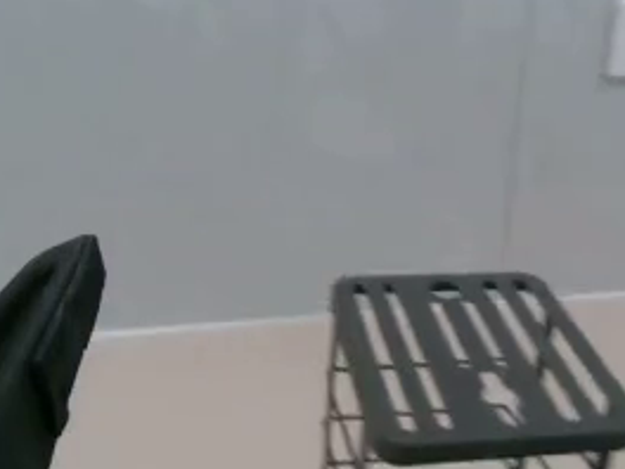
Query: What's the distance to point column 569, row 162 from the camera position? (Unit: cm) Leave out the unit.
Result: 90.9
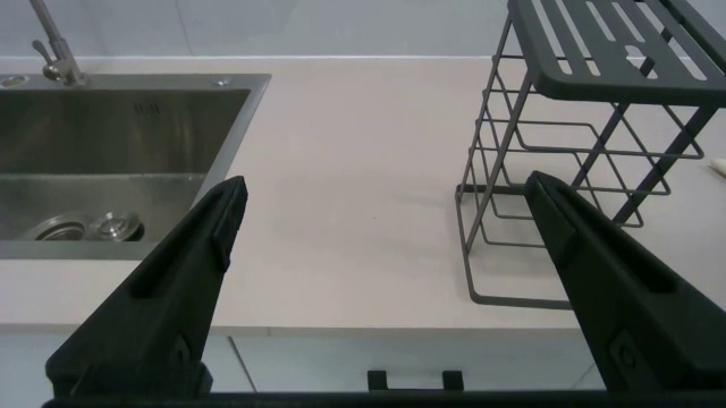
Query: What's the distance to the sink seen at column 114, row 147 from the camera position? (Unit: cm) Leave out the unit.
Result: 67.4
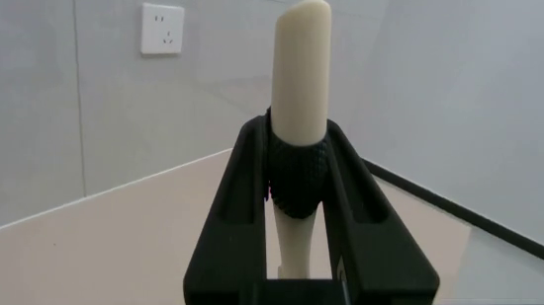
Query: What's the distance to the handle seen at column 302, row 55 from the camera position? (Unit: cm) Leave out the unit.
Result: 8.4
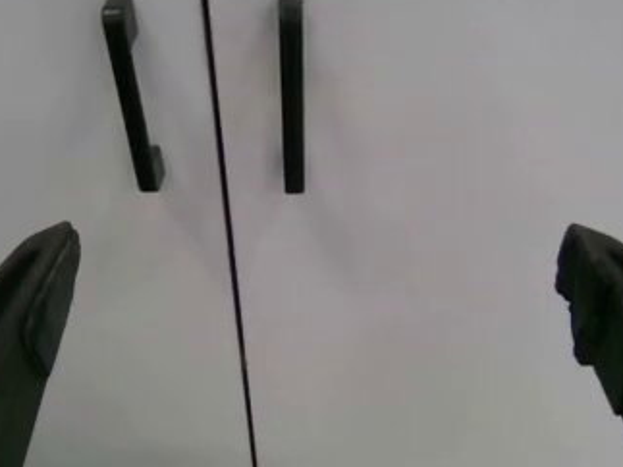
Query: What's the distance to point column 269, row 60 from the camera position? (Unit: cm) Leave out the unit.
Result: 32.8
